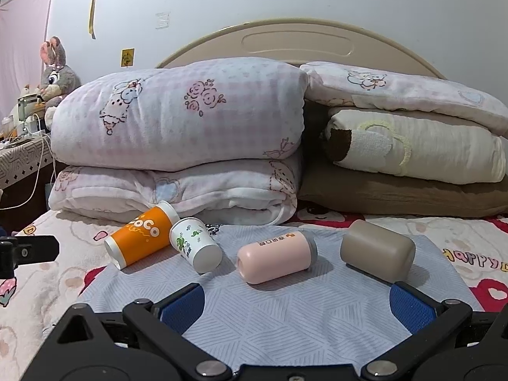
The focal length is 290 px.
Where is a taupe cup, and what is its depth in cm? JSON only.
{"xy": [377, 251], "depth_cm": 41.6}
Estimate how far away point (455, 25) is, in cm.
83.7
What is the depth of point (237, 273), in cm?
44.2
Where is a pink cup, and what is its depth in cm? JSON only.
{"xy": [276, 257], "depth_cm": 40.8}
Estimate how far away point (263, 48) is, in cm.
91.1
